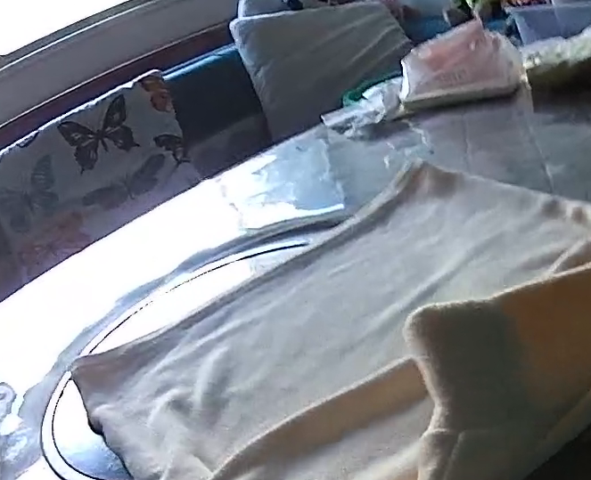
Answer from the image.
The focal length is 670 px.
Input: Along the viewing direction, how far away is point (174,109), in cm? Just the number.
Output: 207
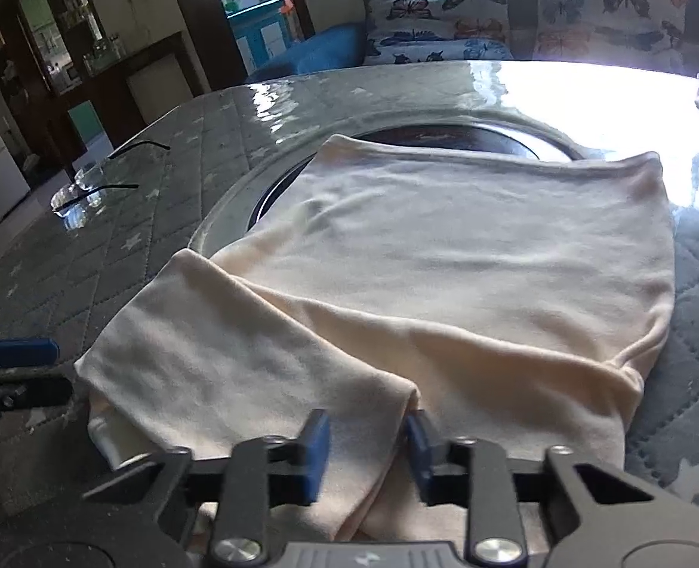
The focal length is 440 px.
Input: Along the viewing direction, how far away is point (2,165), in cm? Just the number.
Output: 338
